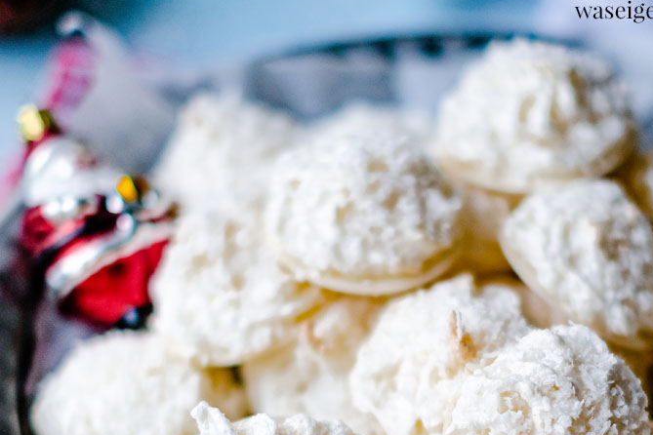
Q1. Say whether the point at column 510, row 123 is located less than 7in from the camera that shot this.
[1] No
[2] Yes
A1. [1] No

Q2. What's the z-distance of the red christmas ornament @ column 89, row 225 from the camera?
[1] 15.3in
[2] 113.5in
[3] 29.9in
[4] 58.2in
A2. [1] 15.3in

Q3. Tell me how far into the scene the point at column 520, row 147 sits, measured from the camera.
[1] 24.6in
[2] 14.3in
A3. [2] 14.3in

